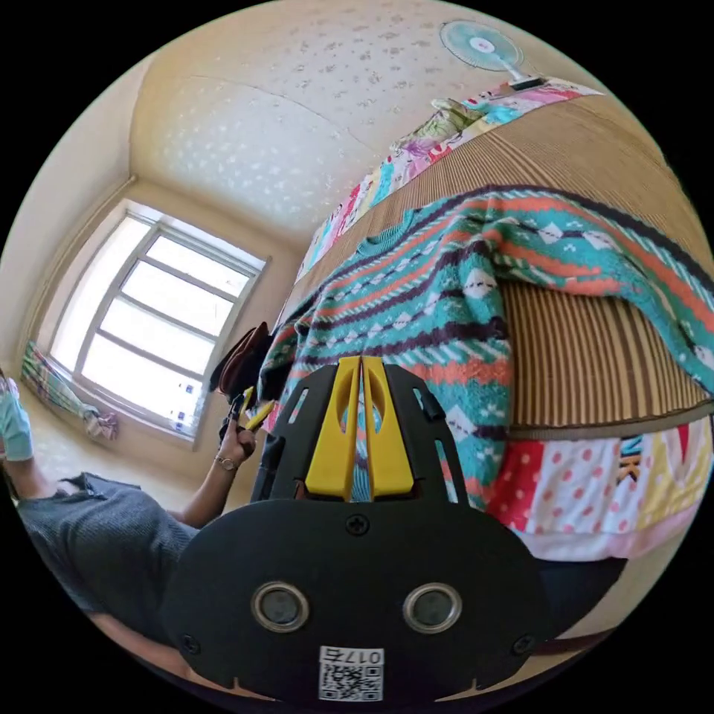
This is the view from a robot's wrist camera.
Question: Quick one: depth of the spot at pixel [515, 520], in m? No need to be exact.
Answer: approximately 0.12 m

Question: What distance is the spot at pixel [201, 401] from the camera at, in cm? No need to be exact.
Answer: approximately 141 cm

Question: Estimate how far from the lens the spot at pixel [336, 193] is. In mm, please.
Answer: approximately 1310 mm

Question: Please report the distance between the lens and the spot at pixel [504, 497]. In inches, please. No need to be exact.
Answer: approximately 5 in

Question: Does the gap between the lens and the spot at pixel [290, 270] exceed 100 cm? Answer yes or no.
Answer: yes

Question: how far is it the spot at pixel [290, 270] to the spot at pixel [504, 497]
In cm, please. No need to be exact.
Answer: approximately 221 cm

